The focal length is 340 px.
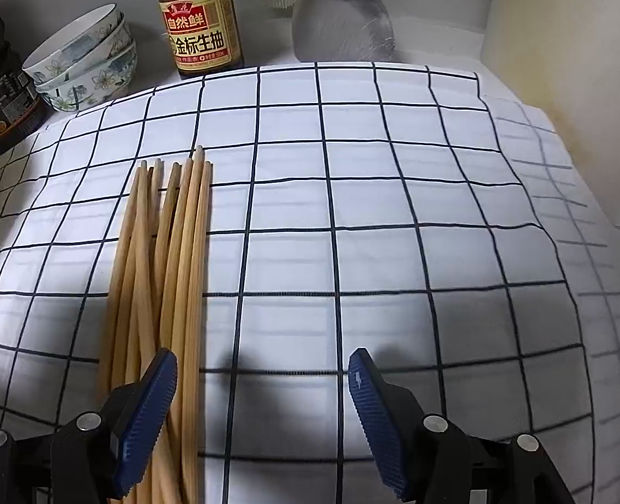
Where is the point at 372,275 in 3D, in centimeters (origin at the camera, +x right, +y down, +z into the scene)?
(3.1, 1.1, 16.7)

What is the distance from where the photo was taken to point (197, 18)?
0.732 ft

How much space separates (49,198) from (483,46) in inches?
19.45

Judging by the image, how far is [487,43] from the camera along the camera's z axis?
31.4 centimetres

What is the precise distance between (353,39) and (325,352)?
258 mm

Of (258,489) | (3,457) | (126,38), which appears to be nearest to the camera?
(3,457)

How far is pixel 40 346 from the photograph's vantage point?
5.57 inches

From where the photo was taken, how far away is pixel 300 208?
0.192 m

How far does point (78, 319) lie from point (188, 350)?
75 millimetres

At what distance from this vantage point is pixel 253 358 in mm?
144

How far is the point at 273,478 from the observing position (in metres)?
0.114

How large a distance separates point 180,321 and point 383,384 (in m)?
0.101

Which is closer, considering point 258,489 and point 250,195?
point 258,489

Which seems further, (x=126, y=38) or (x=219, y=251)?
(x=126, y=38)

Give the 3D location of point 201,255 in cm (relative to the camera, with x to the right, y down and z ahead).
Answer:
(-5.7, 0.1, 17.2)

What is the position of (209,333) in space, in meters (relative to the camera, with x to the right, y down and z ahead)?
(-0.047, 0.038, 0.150)

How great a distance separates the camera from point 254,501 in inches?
4.24

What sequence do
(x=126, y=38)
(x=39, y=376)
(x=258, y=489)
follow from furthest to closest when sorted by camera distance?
(x=126, y=38) → (x=39, y=376) → (x=258, y=489)

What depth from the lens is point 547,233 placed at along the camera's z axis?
17.7 cm

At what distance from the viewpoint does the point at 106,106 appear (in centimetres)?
25.4

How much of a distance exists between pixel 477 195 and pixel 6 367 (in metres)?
0.315

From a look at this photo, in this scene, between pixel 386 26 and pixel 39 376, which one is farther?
pixel 386 26

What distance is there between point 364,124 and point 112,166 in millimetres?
194
